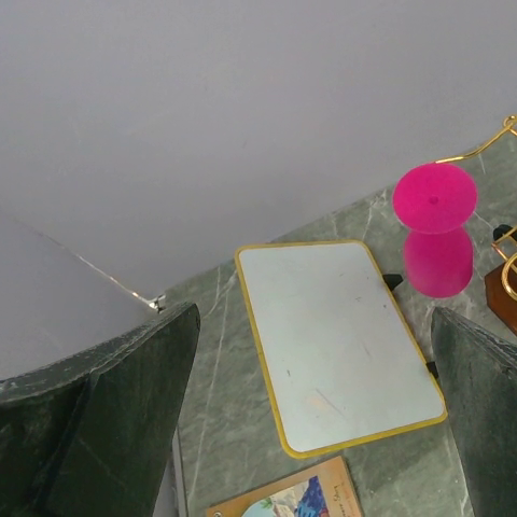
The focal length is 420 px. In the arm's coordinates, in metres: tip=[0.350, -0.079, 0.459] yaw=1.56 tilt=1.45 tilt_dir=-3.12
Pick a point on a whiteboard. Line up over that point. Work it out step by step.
Whiteboard: pixel (348, 377)
Where the gripper would land: (429, 471)
Offset right in the picture ≈ -0.075 m
Offset up in the picture ≈ 0.095 m
Picture right, in the arm's axes = (cos(yaw), sin(yaw)) = (cos(1.56), sin(1.56)) = (0.011, 1.000)
Picture up, in the arm's axes = (-sin(yaw), cos(yaw)) = (-1.000, 0.011)
Move = offset right × picture right + offset up × picture up = -0.075 × (0.011, 1.000) + 0.095 × (-1.000, 0.011) = (-0.096, -0.074) m
New position = tip + move = (0.350, -0.079) + (-0.096, -0.074) = (0.254, -0.153) m
Distance to move = √((-0.096)² + (-0.074)²) = 0.121 m
Lined up already (within 0.02 m)? 0.121 ≥ 0.02, so no
